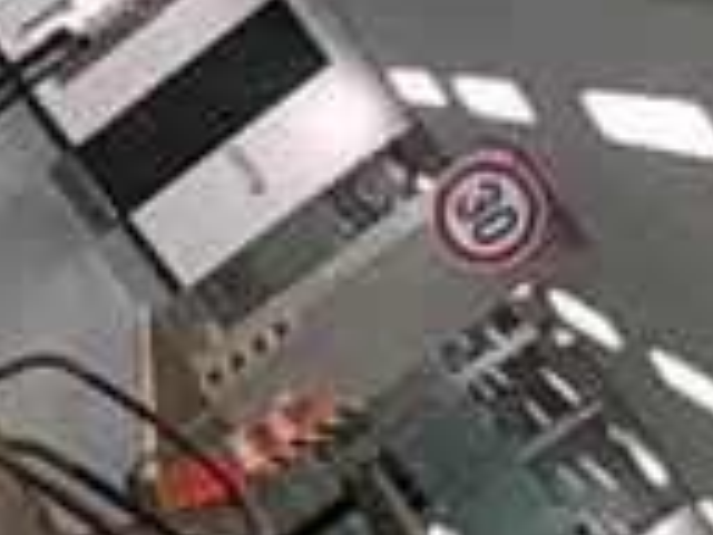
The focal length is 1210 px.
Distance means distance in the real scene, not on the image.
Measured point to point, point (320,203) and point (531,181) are 5.26 metres apart.
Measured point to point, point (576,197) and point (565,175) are 0.22 metres apart.
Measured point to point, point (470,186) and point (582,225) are 3.31 metres apart.
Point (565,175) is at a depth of 7.60 metres.
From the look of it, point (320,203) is 10.18 metres from the camera.
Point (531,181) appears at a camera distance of 5.02 metres.
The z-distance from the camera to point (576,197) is 7.76 metres.
